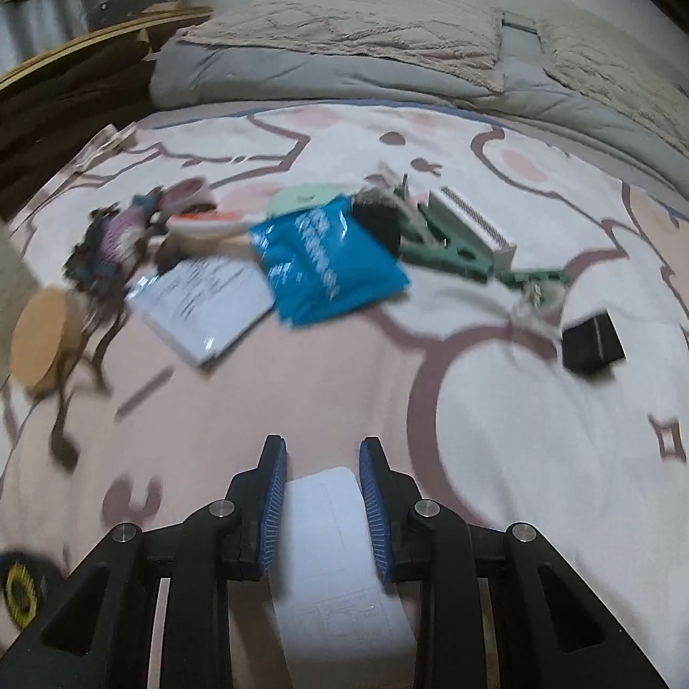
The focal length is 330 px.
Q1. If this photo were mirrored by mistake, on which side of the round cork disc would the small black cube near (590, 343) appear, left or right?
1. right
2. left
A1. 2. left

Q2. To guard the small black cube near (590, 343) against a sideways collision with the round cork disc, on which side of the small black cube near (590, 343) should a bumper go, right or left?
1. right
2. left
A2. 2. left

